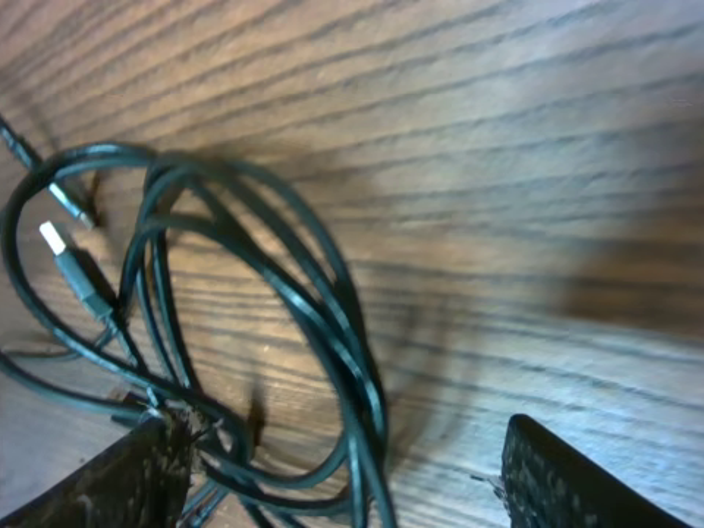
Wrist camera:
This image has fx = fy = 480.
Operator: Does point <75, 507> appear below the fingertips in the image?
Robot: yes
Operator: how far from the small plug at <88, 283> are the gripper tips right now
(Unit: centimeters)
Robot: 13.6cm
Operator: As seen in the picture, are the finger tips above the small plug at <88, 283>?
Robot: no
